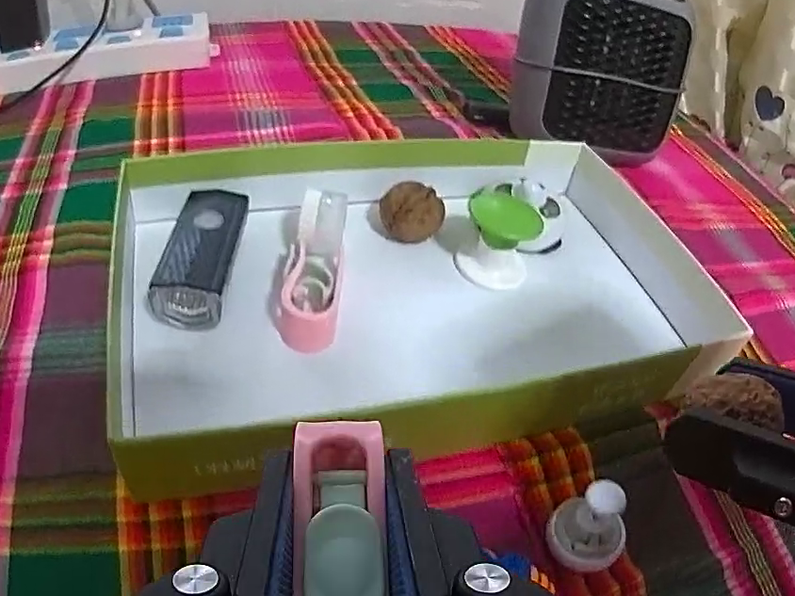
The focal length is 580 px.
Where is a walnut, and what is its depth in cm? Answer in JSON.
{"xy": [413, 212], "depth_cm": 25.1}
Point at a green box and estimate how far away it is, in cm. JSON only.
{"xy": [617, 322], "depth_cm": 24.2}
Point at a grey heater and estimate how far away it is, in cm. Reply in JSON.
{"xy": [607, 33], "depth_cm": 28.2}
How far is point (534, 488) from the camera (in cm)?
18.1
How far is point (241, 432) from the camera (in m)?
0.148
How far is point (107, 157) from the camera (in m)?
0.304
